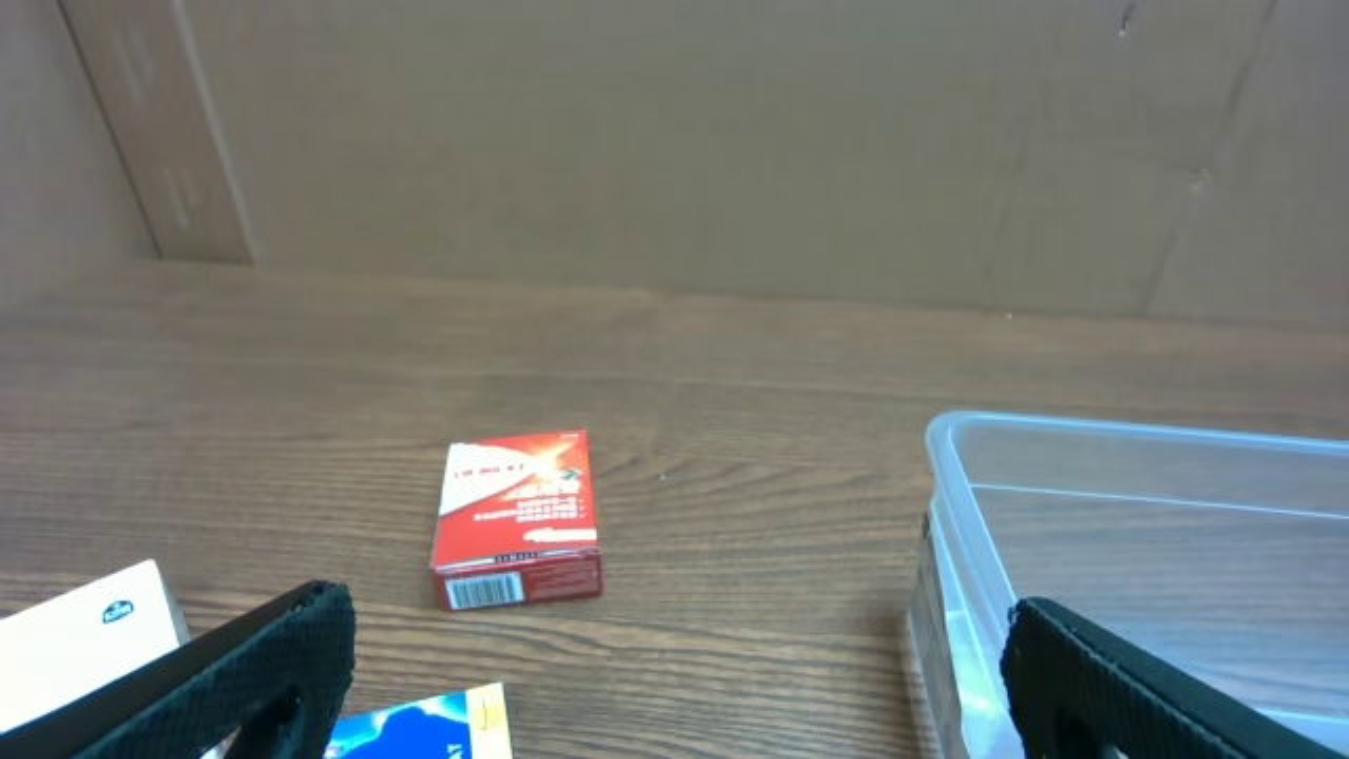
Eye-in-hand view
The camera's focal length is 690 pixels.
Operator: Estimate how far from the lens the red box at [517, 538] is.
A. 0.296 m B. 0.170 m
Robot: A.
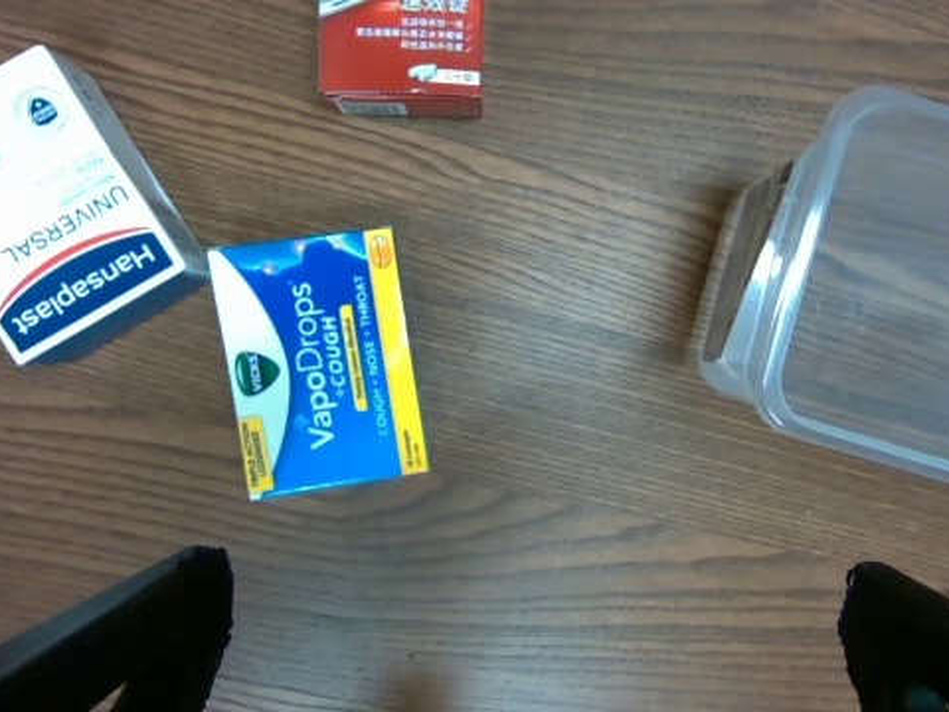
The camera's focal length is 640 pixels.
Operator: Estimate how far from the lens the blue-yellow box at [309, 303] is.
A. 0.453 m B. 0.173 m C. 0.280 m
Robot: C.
